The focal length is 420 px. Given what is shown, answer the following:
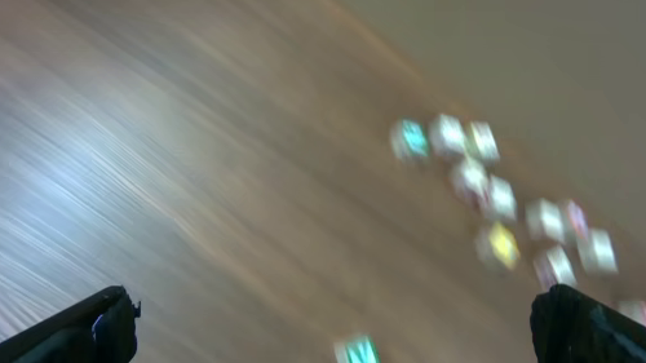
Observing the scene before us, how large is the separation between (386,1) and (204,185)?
1.116 ft

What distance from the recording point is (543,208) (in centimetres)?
54.5

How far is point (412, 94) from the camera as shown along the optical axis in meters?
0.582

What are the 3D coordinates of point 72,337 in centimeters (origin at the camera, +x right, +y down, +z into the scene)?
(-4.5, 2.8, 7.8)

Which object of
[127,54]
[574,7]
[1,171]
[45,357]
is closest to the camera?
[45,357]

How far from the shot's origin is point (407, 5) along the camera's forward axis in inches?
21.11

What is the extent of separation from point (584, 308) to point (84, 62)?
50.6cm

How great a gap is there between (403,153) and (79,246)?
0.370 m

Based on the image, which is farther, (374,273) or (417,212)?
(417,212)

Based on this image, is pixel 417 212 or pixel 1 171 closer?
pixel 1 171

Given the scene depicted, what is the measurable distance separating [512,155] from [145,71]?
0.500m

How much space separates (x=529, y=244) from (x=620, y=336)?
534 millimetres

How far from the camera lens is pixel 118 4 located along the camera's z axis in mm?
491

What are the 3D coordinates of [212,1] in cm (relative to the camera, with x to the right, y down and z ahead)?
(-14.2, -23.1, 53.4)

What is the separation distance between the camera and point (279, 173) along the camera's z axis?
476mm

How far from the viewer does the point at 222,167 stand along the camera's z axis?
1.506 ft

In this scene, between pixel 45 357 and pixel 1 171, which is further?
pixel 1 171

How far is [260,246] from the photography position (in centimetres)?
44.0

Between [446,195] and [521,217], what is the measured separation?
118mm

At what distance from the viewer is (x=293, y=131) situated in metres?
0.502

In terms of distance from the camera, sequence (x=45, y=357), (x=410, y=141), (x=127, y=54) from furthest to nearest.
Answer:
1. (x=410, y=141)
2. (x=127, y=54)
3. (x=45, y=357)

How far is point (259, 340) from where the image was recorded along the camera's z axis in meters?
0.408

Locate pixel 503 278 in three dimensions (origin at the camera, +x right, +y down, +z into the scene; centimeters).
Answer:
(22.5, 12.1, 51.8)
